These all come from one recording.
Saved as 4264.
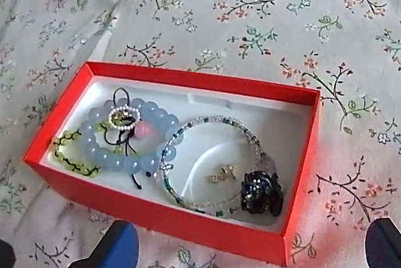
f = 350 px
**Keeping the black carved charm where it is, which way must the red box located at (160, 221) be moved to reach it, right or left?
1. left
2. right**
2

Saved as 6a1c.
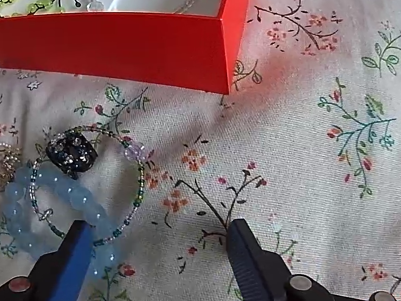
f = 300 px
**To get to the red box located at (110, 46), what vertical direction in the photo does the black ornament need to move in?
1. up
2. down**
1

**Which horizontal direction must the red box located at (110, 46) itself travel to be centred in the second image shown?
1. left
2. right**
2

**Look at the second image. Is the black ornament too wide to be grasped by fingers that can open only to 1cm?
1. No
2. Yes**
2

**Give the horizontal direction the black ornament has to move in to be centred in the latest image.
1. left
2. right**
2

